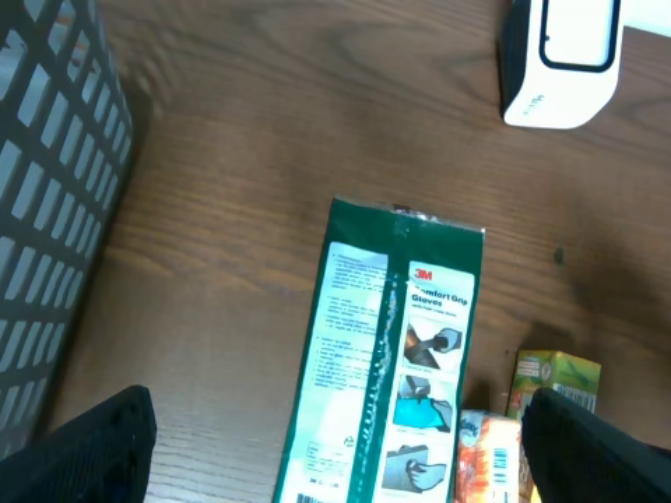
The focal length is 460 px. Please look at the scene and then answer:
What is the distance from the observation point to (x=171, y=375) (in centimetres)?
35.2

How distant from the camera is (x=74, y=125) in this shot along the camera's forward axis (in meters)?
0.237

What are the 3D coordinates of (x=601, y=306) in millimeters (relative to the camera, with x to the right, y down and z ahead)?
(247, 51, 418)

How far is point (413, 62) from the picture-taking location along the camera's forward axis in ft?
1.449

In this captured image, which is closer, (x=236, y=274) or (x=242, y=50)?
(x=236, y=274)

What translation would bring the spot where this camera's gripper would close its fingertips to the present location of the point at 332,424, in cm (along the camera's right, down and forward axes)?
(-0.2, 9.8, 25.2)

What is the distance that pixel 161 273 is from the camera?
1.203 ft

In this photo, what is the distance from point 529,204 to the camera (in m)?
0.428

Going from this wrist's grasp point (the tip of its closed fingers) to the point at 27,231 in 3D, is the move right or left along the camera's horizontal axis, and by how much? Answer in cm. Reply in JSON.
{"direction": "left", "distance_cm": 14.7}

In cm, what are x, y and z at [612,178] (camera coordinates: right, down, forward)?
(27.6, -7.3, 44.8)

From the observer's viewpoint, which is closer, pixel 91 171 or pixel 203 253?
pixel 91 171

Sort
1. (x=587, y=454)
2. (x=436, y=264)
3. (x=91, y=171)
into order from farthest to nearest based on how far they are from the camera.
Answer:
(x=436, y=264) → (x=91, y=171) → (x=587, y=454)

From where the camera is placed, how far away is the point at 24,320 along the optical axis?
0.240 meters

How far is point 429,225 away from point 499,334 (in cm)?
11.3

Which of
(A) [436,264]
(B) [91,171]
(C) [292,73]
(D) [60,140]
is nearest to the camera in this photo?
(D) [60,140]

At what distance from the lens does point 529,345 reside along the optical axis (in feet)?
1.309

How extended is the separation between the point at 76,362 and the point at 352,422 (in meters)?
0.216

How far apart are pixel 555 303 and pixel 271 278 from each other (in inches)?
10.09

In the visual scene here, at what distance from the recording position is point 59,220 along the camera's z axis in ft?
0.819

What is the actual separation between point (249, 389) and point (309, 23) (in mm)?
340

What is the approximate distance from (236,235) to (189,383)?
0.406ft

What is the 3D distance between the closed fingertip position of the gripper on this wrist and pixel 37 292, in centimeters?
22.3

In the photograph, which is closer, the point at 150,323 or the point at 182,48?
the point at 150,323

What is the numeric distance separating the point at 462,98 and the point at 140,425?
42.8cm

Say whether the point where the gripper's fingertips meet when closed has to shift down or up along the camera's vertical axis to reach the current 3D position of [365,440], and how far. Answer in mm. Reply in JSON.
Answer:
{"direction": "down", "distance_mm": 111}

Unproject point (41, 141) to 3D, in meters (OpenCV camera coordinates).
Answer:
(-0.136, -0.051, 0.208)

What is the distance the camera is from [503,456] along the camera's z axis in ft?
1.068
